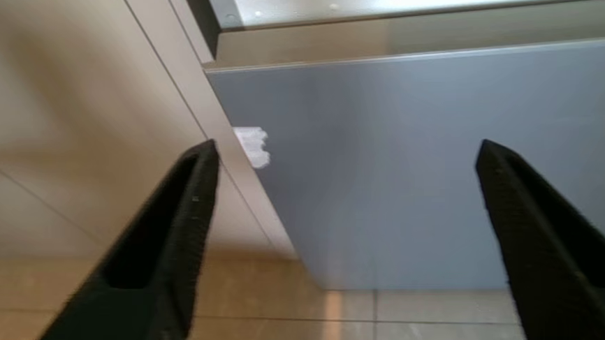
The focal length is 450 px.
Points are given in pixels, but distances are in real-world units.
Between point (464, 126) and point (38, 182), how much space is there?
0.77m

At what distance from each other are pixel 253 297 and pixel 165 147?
0.56 metres

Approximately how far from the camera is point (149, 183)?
83.9 cm

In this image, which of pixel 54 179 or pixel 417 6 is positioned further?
pixel 54 179

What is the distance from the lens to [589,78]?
451 millimetres

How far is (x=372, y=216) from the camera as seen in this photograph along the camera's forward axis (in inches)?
28.72

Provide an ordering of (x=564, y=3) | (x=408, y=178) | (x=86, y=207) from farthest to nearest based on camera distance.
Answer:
1. (x=86, y=207)
2. (x=408, y=178)
3. (x=564, y=3)

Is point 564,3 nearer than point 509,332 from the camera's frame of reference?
Yes

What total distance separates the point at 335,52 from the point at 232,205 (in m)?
0.51

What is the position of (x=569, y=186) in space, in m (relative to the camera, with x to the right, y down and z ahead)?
(0.371, 0.022, 0.616)

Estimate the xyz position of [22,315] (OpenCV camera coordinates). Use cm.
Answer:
(-75.9, 39.2, 122.3)

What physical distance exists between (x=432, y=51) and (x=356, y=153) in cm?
18.2

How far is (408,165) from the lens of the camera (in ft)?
1.96

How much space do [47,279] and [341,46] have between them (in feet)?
3.85

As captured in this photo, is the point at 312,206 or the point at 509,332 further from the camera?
the point at 509,332

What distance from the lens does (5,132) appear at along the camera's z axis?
730 mm

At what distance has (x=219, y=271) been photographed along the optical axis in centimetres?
120.6

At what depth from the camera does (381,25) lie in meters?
0.47

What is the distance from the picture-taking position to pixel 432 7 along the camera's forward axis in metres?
0.47

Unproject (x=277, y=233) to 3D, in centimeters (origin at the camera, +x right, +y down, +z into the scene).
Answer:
(-5.9, 13.8, 100.2)

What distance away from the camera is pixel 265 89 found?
0.49 m

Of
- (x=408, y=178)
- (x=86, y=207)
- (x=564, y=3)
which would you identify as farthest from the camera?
(x=86, y=207)

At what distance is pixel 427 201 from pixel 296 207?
0.20 meters
